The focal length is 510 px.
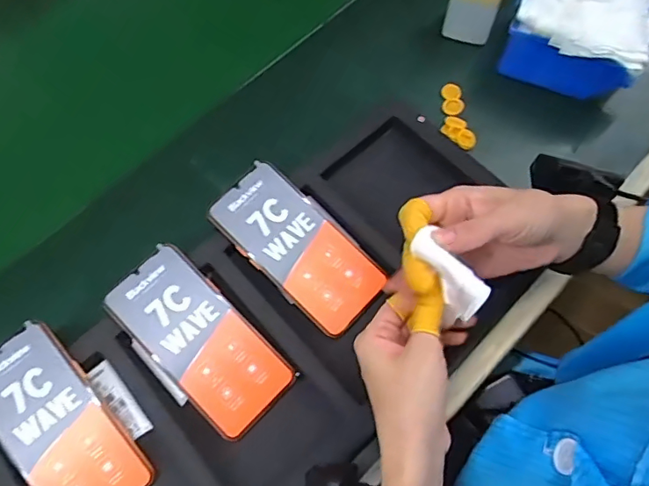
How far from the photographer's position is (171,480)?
398 mm

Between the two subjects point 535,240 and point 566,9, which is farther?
point 566,9

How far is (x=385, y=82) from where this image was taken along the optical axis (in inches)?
21.77

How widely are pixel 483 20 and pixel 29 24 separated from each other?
1.545 metres

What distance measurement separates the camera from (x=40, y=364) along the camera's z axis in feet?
1.341

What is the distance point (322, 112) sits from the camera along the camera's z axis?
21.34 inches

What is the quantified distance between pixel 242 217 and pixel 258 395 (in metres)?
0.153

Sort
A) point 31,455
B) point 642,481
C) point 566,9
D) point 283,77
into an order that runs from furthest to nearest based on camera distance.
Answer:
point 283,77 → point 566,9 → point 31,455 → point 642,481

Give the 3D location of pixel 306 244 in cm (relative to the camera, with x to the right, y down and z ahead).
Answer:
(-1.6, 0.1, 45.3)

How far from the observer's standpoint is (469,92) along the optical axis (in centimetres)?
56.2

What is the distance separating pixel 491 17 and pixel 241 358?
0.423 m

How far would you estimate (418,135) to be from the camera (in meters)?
0.500

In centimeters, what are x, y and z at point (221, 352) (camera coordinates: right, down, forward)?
(-8.5, 9.1, 42.4)

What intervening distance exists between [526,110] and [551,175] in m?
0.182

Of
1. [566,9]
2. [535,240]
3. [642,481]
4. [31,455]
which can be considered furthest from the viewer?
[566,9]

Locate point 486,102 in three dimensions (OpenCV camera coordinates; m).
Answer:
(0.177, -0.155, 0.564)

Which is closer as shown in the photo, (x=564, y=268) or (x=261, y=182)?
(x=564, y=268)

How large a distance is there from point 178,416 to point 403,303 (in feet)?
0.675

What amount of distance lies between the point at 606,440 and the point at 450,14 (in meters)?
0.442

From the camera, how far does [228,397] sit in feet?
1.361

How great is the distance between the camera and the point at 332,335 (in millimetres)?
437

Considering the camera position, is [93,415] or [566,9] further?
[566,9]

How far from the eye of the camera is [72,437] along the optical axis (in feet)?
1.302
